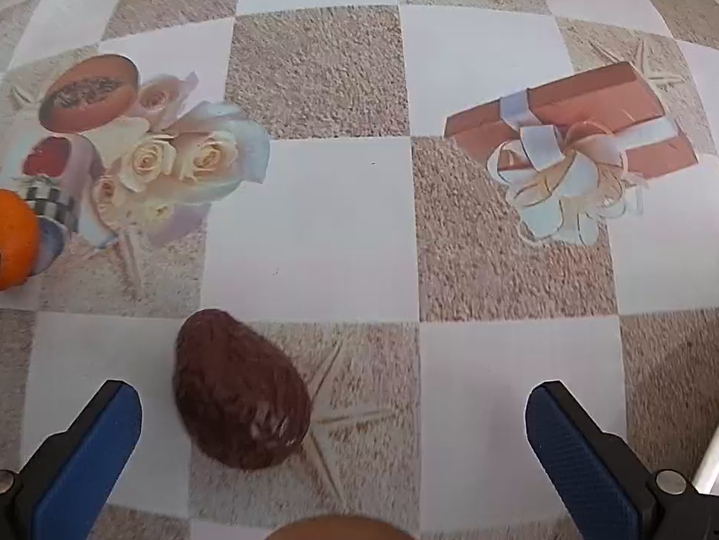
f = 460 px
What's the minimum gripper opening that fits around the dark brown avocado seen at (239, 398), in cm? 3.8 centimeters
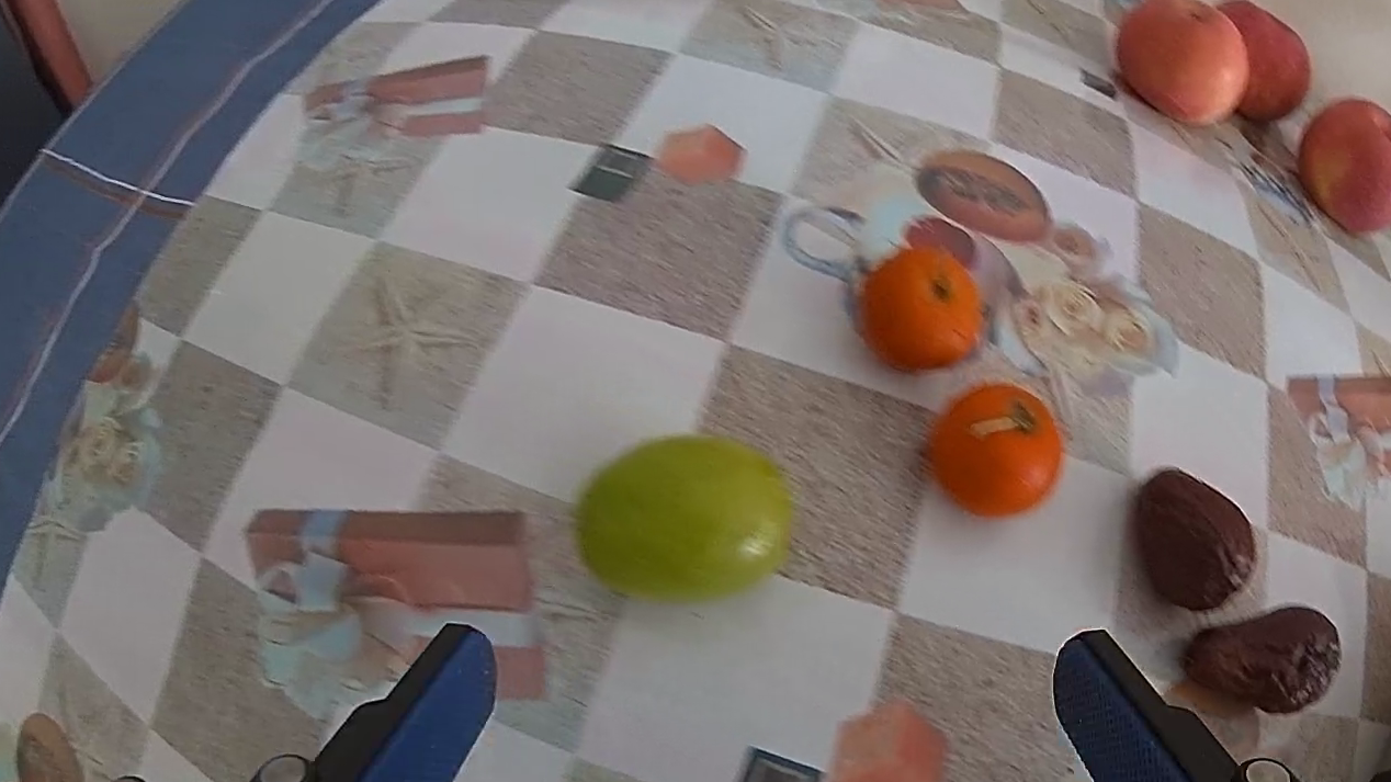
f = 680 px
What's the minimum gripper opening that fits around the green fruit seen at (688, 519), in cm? 4.9 centimeters
